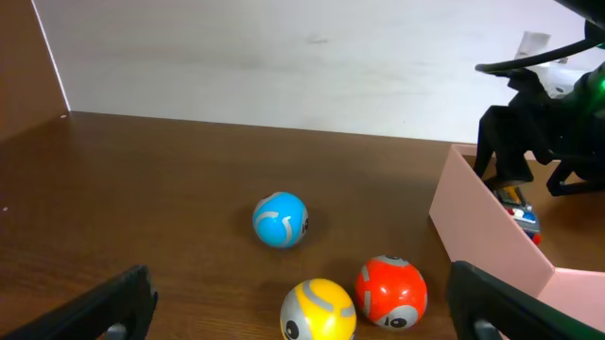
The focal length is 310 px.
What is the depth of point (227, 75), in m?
0.605
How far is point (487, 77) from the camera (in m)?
0.556
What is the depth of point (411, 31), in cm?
53.3
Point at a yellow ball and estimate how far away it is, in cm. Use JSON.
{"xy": [318, 317], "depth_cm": 21.8}
